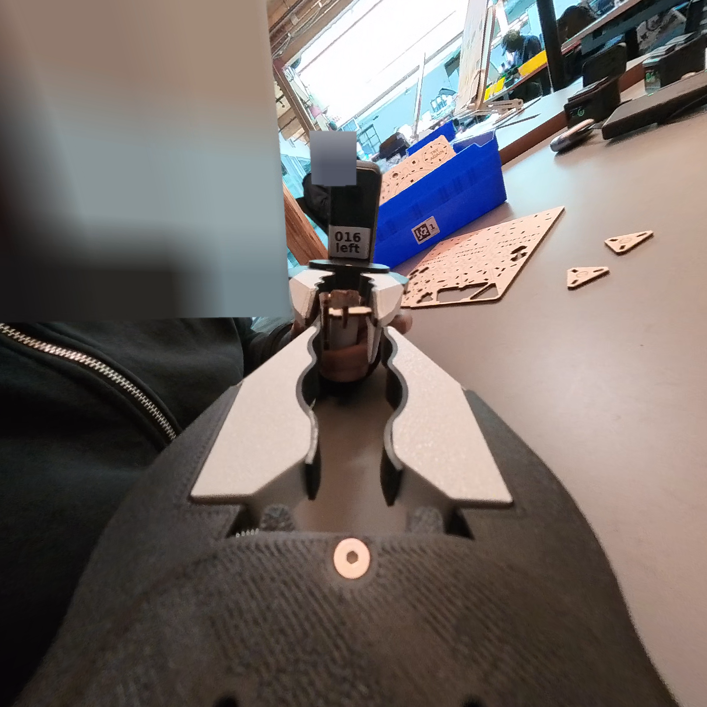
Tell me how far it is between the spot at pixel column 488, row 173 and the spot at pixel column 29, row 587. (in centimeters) Just about 59.9 cm.
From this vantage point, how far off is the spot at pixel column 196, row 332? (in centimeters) That's 25.6 cm.
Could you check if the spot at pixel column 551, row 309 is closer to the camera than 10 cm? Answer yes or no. No
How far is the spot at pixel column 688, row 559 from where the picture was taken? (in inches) 4.1 in.
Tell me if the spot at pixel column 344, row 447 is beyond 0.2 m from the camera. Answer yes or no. Yes
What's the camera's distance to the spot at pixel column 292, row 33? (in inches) 176.3 in or so.
